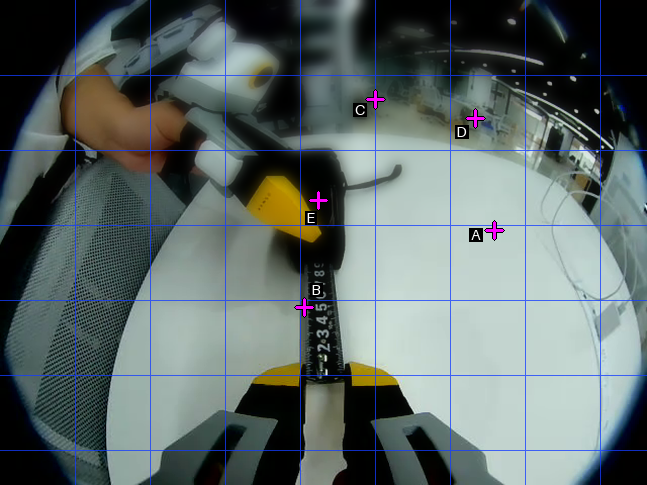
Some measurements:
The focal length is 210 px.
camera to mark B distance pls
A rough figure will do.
Around 14 cm.

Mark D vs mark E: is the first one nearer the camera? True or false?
False

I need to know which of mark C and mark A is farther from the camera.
Mark C is farther.

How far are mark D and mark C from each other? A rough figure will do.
They're about 222 cm apart.

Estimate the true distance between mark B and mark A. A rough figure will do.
About 25 cm apart.

